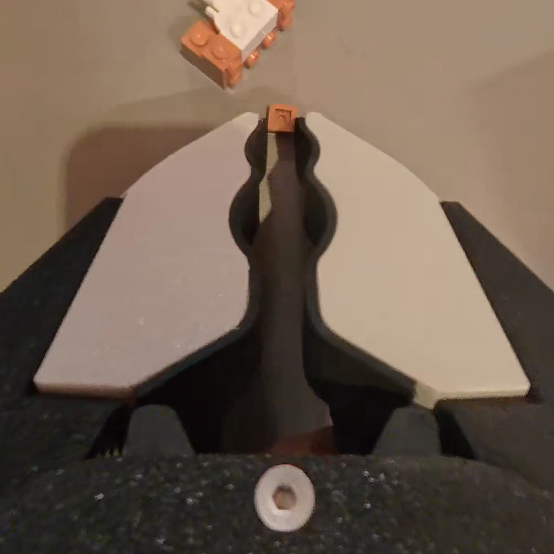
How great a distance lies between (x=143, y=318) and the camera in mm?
76

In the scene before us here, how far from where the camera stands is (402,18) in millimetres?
142

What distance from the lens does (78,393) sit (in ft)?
0.225

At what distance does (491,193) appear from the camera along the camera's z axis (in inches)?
5.78

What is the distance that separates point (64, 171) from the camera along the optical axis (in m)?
0.139

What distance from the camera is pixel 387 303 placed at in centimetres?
7.8

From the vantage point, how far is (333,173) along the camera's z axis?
0.330 ft

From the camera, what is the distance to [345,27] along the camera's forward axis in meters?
0.141

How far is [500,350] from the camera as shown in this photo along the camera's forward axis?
0.239 feet
